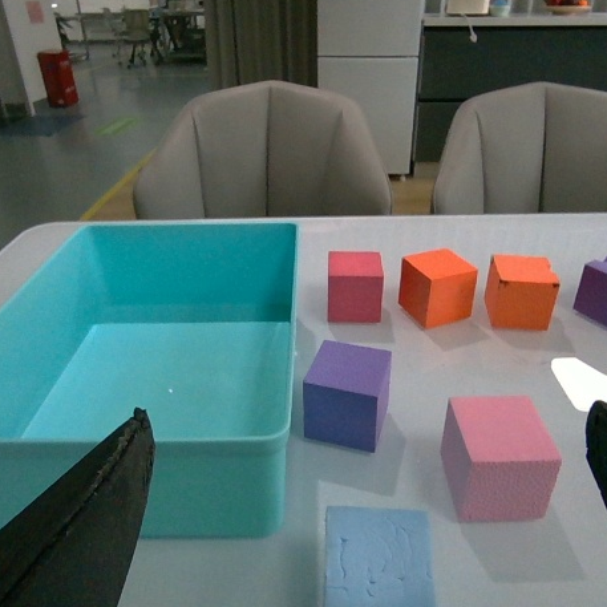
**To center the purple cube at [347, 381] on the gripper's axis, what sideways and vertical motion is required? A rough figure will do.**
right: 1 inch / down: 7 inches

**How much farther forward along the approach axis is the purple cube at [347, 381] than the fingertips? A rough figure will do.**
9 inches

